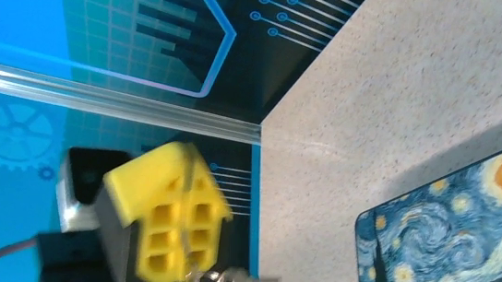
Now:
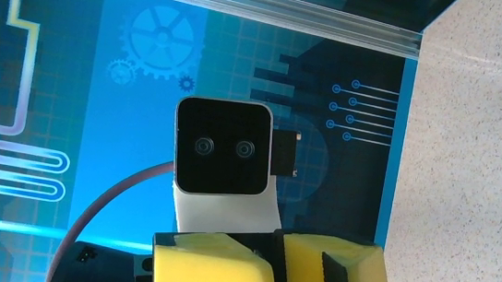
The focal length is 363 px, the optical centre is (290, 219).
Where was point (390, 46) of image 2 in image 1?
[238, 135]
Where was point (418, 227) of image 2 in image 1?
[281, 275]
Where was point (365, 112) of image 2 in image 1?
[225, 189]
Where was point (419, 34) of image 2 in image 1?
[259, 126]
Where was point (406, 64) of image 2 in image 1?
[253, 149]
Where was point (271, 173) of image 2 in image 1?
moved
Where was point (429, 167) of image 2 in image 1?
[281, 224]
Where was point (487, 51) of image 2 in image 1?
[304, 133]
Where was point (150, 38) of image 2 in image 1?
[3, 132]
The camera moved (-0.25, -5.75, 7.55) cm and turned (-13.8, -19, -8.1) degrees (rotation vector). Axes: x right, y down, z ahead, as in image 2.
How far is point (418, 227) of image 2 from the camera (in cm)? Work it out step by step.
Same point in image 1: (281, 275)
Lens distortion: small
With the camera's turn undone = (281, 275) rotated by (13.8, 19, 8.1) degrees = (403, 194)
Parallax in y = 194 - 227 = -33 px
Pixels from centre = 194 - 219 = -25 px
Depth = (focal length * move down - pixels from centre * move ahead) / parallax = (363 * (-5.75) - (-25) * 7.55) / (-33) = (-2087.25 - (-188.75)) / (-33) = -1898.5 / (-33) = 57.5 cm
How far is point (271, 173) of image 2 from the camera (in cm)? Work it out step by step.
Same point in image 1: it moved, so can't triangulate
Depth by eye ≈ 17.1 cm
